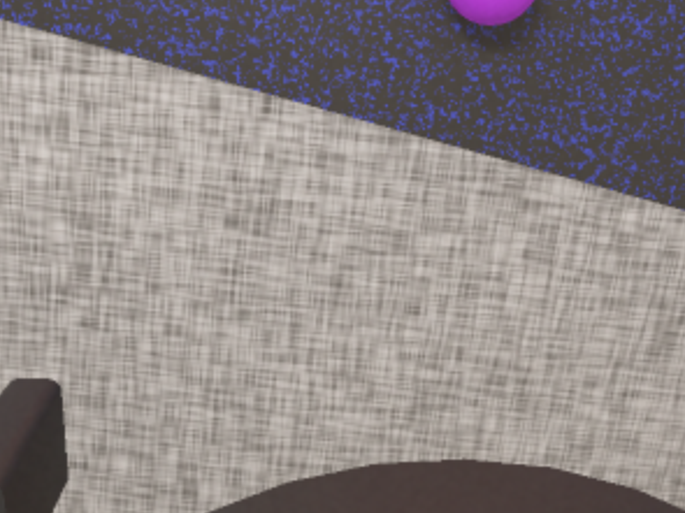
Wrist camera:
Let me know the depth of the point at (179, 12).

407 millimetres.

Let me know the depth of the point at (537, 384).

485 millimetres.

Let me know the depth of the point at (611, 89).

427 millimetres.

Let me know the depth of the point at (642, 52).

421 millimetres.

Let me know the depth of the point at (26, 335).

466 millimetres.

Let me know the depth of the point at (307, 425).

490 millimetres.

